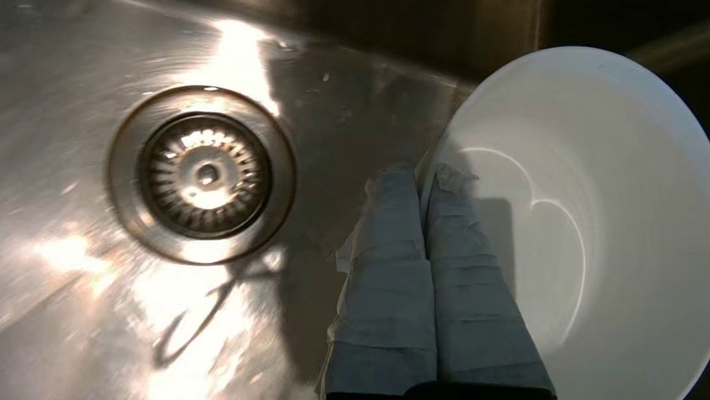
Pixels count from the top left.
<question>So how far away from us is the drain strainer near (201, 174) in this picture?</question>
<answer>11.2 inches.</answer>
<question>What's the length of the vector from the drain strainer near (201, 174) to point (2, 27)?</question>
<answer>5.6 inches.</answer>
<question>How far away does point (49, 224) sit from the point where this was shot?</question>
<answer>10.6 inches.</answer>
